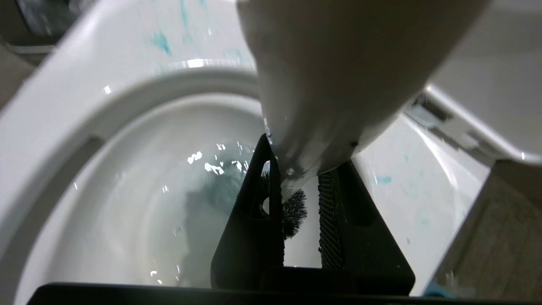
Along the viewing direction, how far away is the point at <441, 133>?
0.274 m
How far does the point at <454, 221> sit from the point at <441, 133>?
0.089 m
which one closer to camera, the point at <149, 210> or the point at <454, 221>?
The point at <454, 221>
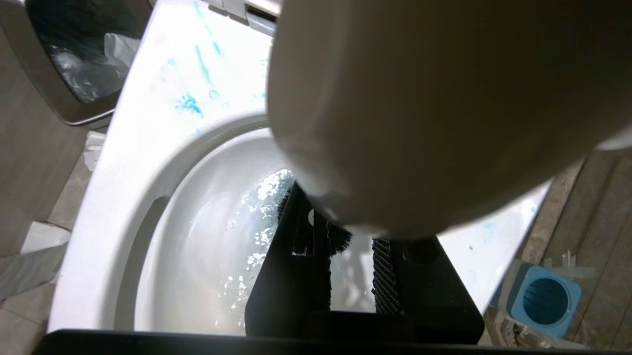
Along the viewing direction, how far away is the point at <219, 36>?
0.296 m
How far does the point at <22, 86> sit from the point at <573, 238>?
1.100 m
which one closer to camera, the point at <251, 67> or the point at <527, 331>?
The point at <251, 67>
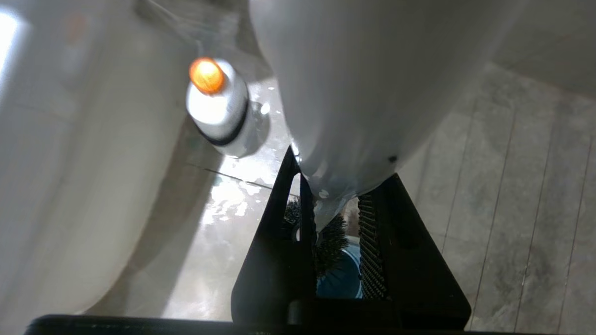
Along the viewing direction, how far away is the point at <508, 46>?
0.552 m
How far does the point at <512, 89> sit from the point at <549, 222>?
0.262 m
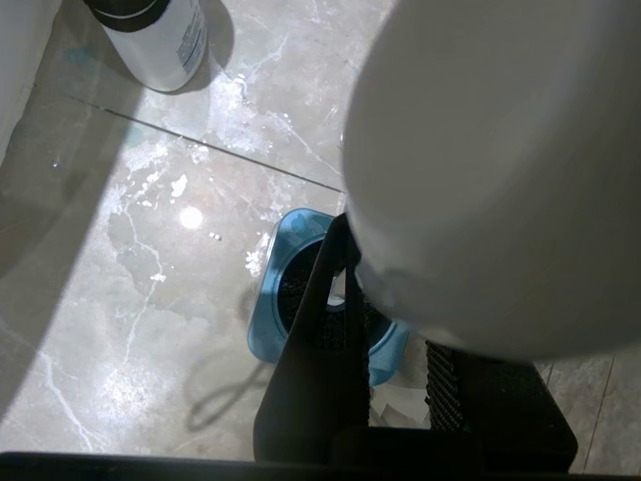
Along the viewing direction, how far away is the point at <97, 304>?
0.424 m
How far does the point at <322, 131> sit from the point at <97, 304>?
0.272 m
